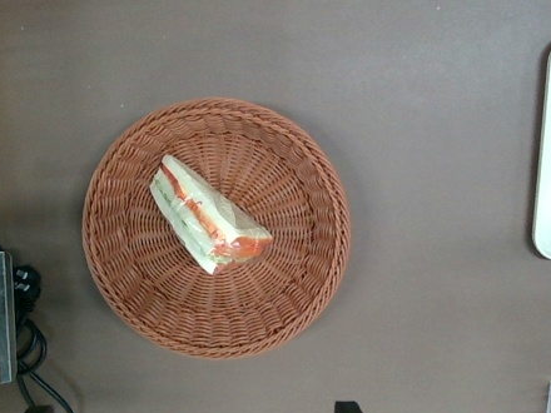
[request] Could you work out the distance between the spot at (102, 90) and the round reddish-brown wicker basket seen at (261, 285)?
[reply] Approx. 29.2 centimeters
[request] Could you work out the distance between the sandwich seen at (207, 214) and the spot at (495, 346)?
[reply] Approx. 41.1 centimeters
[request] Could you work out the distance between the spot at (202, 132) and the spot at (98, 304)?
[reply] Approx. 25.4 centimeters
